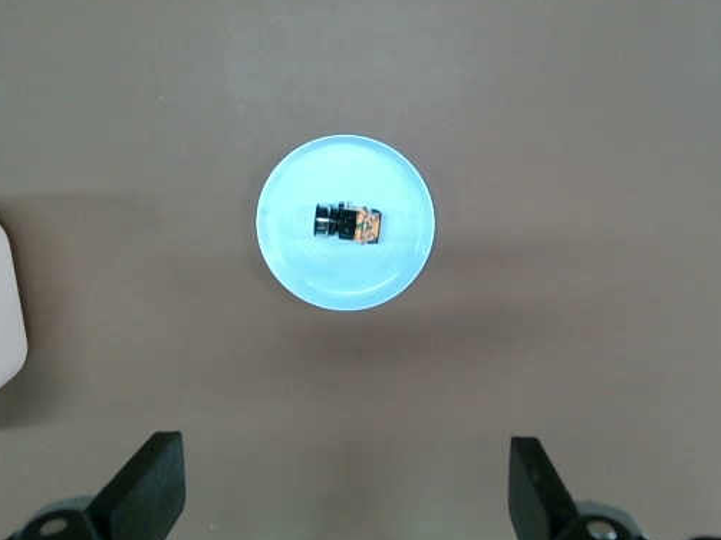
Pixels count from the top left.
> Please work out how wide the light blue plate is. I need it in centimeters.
In reality, the light blue plate is 18.6 centimeters wide.
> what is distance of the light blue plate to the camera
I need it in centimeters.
The distance from the camera to the light blue plate comes out to 60.1 centimeters.
